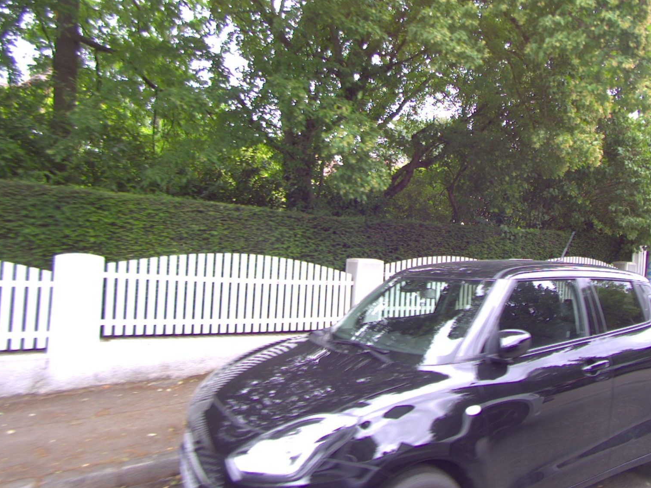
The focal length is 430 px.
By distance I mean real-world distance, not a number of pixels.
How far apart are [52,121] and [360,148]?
4.66 metres

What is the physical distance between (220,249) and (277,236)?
0.81 m

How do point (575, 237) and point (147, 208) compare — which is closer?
point (147, 208)

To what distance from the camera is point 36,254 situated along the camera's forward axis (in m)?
4.78

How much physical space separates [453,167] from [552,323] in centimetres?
753

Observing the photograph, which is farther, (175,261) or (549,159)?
(549,159)

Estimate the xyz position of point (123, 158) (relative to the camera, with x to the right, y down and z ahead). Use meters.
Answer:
(-3.21, -1.31, 7.03)

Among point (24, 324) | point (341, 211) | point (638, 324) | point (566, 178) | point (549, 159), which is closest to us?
point (638, 324)

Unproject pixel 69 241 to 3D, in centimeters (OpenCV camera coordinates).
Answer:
(-283, -2, 490)

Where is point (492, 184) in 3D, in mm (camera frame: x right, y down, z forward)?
(2818, -969, 7045)

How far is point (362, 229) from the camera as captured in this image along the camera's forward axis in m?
6.69

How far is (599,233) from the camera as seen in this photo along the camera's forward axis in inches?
372

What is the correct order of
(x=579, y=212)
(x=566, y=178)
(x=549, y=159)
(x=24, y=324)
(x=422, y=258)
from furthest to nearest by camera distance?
(x=566, y=178), (x=579, y=212), (x=422, y=258), (x=549, y=159), (x=24, y=324)

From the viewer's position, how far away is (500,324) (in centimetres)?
405

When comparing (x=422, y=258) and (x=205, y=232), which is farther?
(x=422, y=258)

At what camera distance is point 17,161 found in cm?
637

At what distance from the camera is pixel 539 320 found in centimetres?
295

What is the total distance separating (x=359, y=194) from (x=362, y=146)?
0.58 meters

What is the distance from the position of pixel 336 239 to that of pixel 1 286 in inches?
156

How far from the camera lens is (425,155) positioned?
8.47 meters

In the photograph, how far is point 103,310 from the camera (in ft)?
15.3

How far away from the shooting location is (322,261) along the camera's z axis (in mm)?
6338

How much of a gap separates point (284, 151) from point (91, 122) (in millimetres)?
2883
